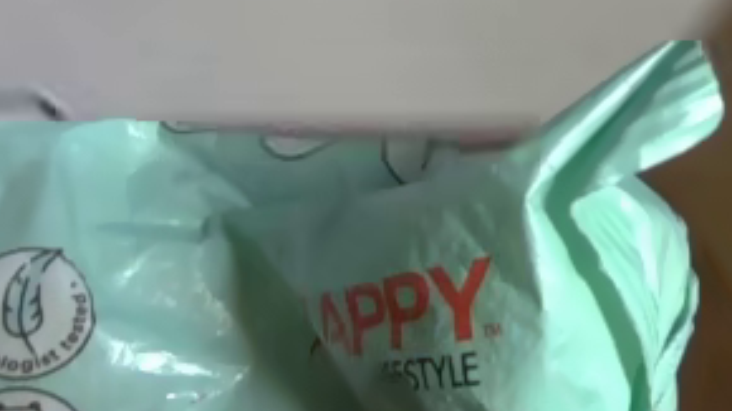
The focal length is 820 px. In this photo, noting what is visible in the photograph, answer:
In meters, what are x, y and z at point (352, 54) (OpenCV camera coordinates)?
(-0.010, -0.129, 0.710)

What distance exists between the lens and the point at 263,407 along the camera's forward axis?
9.9 cm

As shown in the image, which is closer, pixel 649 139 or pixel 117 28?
pixel 649 139

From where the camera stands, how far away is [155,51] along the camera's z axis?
624mm

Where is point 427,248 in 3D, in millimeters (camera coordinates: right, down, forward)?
(6, 4, 79)

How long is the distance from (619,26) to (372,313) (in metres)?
0.83

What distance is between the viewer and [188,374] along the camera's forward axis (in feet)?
0.33

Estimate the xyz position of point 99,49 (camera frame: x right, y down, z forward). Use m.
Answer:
(-0.177, -0.108, 0.604)

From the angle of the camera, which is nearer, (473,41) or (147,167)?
(147,167)

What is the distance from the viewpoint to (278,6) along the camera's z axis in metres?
0.63

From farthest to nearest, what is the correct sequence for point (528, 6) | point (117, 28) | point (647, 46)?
1. point (647, 46)
2. point (528, 6)
3. point (117, 28)

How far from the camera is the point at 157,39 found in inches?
24.28

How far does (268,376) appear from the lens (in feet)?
0.33

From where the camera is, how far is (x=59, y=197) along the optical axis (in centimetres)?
10.7

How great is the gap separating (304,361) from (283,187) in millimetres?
20

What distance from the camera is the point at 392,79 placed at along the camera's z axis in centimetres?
76.1

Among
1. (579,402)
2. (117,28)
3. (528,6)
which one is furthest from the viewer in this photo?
(528,6)

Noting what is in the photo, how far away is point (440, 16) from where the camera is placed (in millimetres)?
715

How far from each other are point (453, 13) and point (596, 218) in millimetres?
665

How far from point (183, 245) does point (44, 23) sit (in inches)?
20.18

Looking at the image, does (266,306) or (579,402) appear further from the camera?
(266,306)

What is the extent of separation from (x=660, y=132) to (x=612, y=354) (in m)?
0.02

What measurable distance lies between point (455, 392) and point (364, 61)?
2.180 ft
